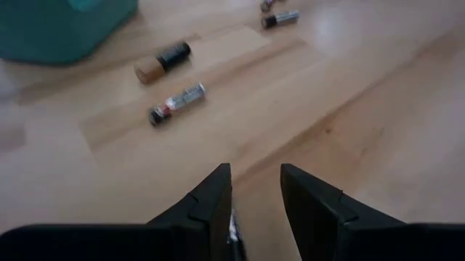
Viewing this photo the right way up, on which side of the black-and-copper battery @ (288,17) does the small battery @ (160,112) appear: right or left?
1. left
2. right
Answer:
1.
If I want a cropped picture showing the small battery @ (160,112) without the black-and-copper battery @ (288,17), should I cut from the right or left side?
1. right
2. left
Answer:
1.
First claim: the small battery @ (160,112) is not nearer the camera than the black-and-copper battery @ (288,17). Second claim: the black-and-copper battery @ (288,17) is not nearer the camera than the small battery @ (160,112). Which is accurate, the second claim or the first claim?
1. the second claim
2. the first claim
Answer:
1.
With y pointing up, when moving the mouse from the small battery @ (160,112) to the black-and-copper battery @ (288,17), is the vertical offset positive or negative?
1. negative
2. positive
Answer:
2.
